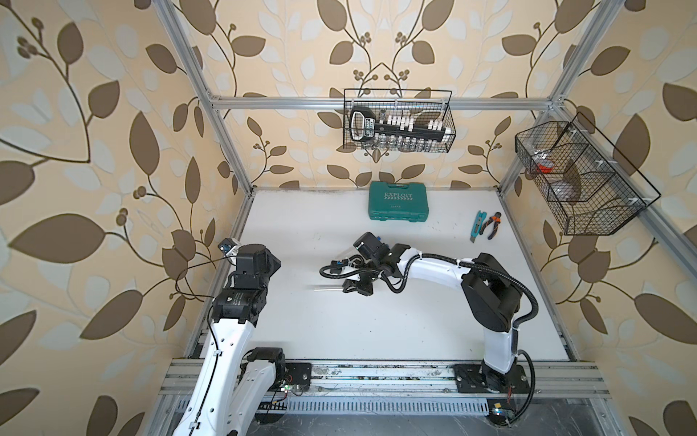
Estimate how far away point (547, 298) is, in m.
0.953
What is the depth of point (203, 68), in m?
0.868
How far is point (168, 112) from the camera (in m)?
0.773
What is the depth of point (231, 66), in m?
0.859
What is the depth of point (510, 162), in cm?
115.1
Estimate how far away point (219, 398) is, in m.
0.415
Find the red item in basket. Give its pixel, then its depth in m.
(546, 165), 0.821 m
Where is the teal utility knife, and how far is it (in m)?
(477, 223), 1.095 m
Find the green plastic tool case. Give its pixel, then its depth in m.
(408, 201), 1.125 m
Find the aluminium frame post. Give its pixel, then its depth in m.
(554, 103), 0.910 m
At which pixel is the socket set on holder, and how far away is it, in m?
(363, 121), 0.847 m
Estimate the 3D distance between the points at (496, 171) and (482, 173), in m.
0.058
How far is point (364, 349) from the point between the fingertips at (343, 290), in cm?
18.5
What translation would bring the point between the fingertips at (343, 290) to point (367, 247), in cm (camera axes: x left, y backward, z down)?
-7.1, 13.0, -15.1
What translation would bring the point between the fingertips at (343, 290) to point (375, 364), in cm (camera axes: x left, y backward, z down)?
-9.8, 7.2, 19.7
